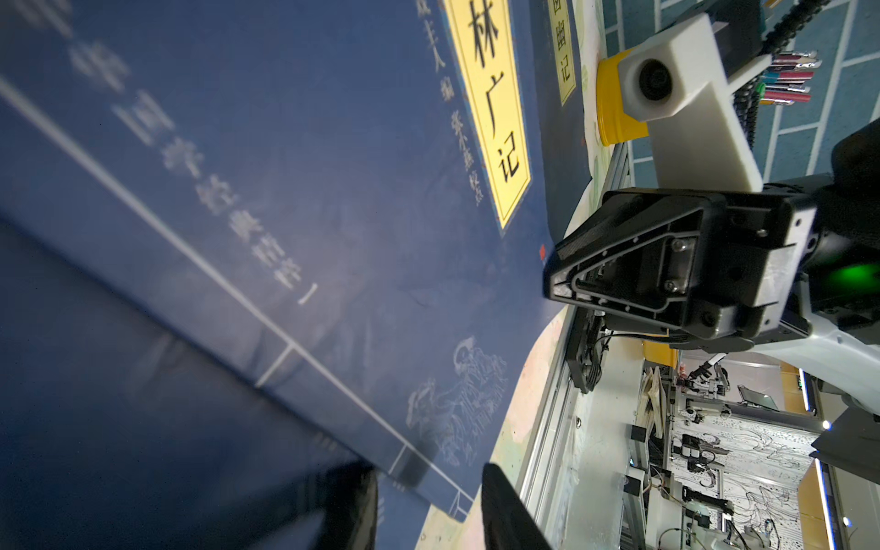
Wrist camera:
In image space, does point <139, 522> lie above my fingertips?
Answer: No.
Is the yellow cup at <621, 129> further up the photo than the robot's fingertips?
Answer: Yes.
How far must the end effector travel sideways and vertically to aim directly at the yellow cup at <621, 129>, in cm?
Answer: 22.9 centimeters to the right, then 9.4 centimeters up.
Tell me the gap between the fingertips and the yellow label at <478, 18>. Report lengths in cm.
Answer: 14.1 centimeters.
